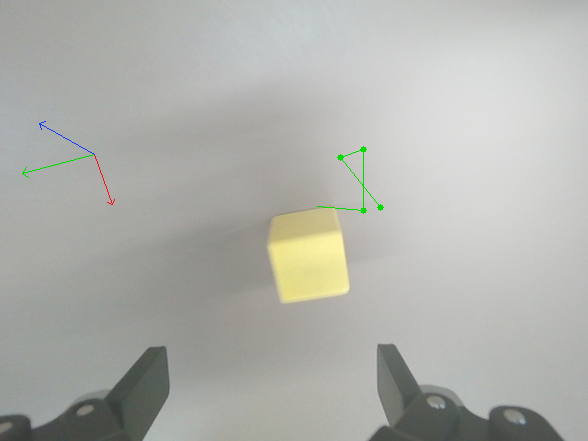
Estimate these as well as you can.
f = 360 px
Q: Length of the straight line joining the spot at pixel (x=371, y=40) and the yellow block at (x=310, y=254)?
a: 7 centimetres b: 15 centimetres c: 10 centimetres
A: b: 15 centimetres
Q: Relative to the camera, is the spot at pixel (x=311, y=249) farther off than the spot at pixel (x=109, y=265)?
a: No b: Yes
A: a: No
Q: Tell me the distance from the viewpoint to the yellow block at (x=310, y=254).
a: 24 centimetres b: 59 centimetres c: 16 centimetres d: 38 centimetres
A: a: 24 centimetres
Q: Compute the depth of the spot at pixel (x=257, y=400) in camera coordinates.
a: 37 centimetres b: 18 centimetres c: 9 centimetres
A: a: 37 centimetres
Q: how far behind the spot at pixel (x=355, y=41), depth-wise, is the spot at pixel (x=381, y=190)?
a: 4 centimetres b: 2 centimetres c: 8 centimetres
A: a: 4 centimetres
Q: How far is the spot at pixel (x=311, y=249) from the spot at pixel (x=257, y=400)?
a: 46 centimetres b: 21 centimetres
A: b: 21 centimetres
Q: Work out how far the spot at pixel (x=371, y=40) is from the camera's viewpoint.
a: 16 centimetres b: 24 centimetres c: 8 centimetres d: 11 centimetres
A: b: 24 centimetres
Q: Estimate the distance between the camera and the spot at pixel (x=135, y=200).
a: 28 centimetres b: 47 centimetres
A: a: 28 centimetres
